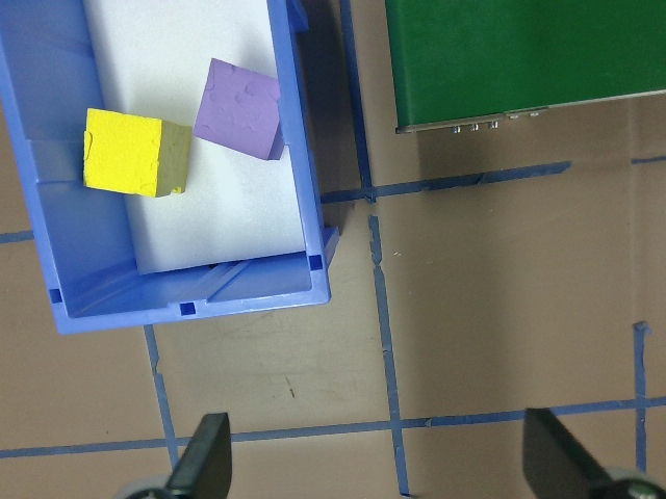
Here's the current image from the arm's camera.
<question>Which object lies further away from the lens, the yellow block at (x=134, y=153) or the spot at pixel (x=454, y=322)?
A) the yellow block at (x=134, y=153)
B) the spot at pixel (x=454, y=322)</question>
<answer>B) the spot at pixel (x=454, y=322)</answer>
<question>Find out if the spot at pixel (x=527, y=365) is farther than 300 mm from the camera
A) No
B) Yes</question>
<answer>B) Yes</answer>
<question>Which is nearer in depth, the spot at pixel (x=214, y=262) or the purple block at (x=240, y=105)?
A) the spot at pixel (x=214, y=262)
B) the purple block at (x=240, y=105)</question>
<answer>B) the purple block at (x=240, y=105)</answer>
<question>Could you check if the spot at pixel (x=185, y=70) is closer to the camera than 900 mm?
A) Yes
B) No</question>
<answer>A) Yes</answer>
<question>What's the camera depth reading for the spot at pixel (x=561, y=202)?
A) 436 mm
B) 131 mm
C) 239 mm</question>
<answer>A) 436 mm</answer>
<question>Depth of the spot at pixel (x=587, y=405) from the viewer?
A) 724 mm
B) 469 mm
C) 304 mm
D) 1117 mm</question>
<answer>B) 469 mm</answer>
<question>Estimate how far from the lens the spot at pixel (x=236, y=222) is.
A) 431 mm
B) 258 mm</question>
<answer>A) 431 mm</answer>
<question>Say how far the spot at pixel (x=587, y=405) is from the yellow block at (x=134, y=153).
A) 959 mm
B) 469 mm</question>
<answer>B) 469 mm</answer>
